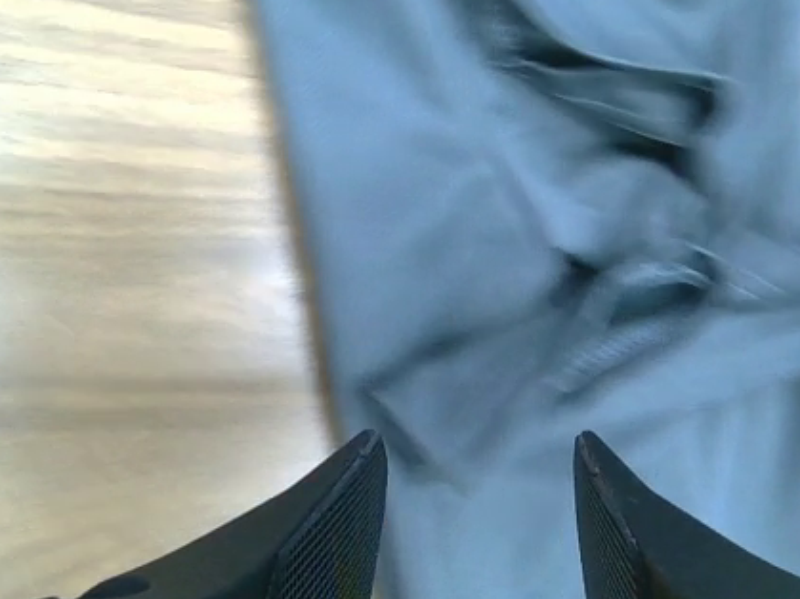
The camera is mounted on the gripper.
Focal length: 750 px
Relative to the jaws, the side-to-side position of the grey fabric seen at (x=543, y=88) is 0.018 meters to the right.
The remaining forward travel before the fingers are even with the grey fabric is 0.137 meters.
